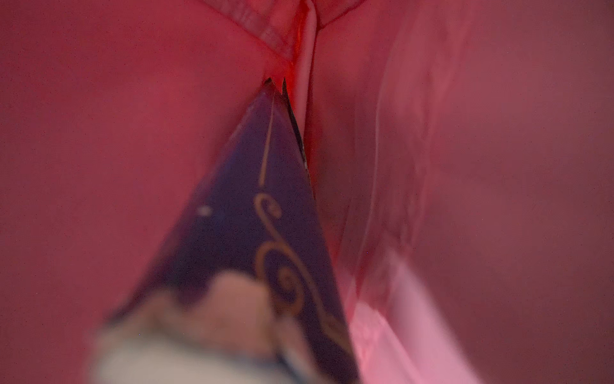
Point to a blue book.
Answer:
(265,199)

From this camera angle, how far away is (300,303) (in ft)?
0.215

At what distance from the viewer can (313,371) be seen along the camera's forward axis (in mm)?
59
